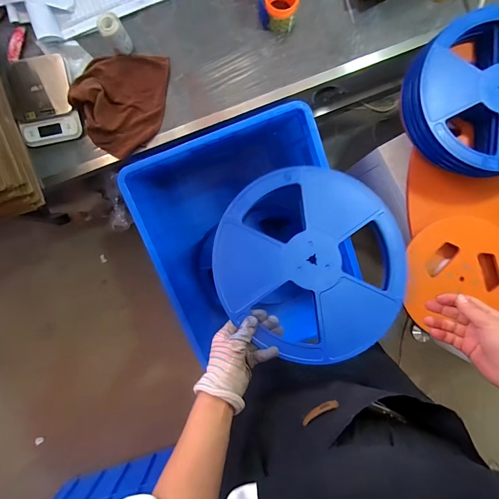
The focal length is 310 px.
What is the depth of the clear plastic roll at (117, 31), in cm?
72.9
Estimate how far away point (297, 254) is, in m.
0.513
